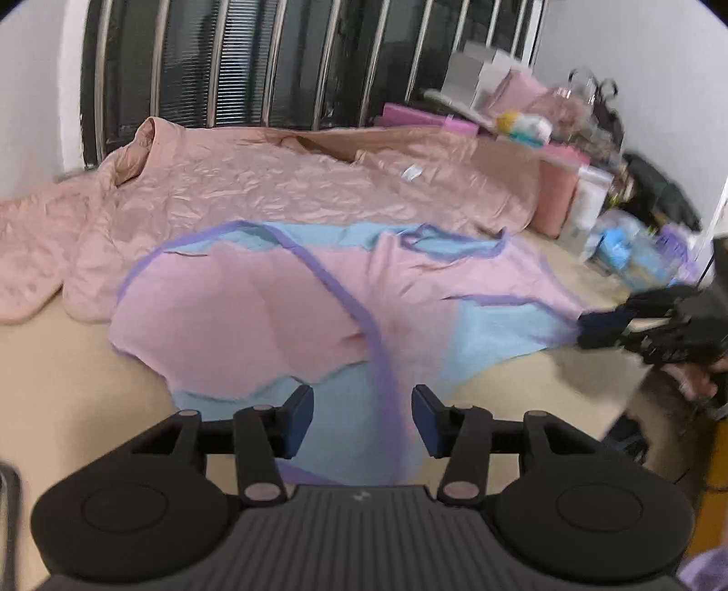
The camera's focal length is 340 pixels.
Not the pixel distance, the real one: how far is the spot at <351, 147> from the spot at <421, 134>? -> The distance is about 15.2 centimeters.
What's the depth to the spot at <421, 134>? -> Looks like 64.0 centimeters.
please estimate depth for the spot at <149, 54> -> Approximately 46.3 centimeters.
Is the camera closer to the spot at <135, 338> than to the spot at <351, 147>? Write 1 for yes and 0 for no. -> 1
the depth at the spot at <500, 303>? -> Depth: 34.3 centimeters.
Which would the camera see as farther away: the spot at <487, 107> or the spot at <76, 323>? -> The spot at <487, 107> is farther.
